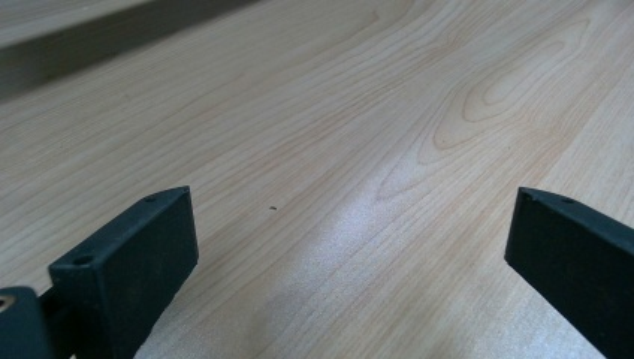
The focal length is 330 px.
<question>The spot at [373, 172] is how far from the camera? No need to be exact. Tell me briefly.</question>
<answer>8 in or so.</answer>
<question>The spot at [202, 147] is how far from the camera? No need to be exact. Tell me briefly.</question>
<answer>9 in or so.</answer>
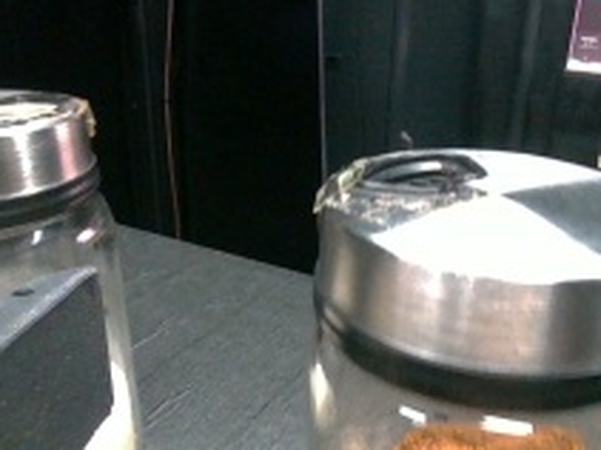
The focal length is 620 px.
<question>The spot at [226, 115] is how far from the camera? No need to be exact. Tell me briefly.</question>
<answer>51 in or so.</answer>
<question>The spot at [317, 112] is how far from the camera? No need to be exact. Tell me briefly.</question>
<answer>45 in or so.</answer>
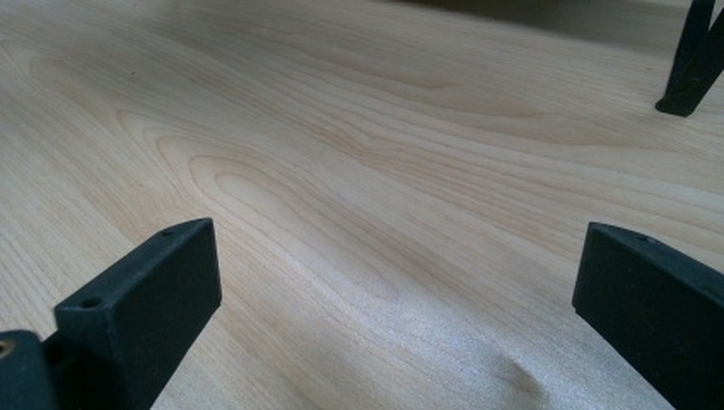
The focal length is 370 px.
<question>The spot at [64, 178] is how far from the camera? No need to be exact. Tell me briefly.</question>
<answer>10 in or so.</answer>
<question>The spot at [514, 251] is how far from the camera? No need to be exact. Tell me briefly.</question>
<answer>7 in or so.</answer>
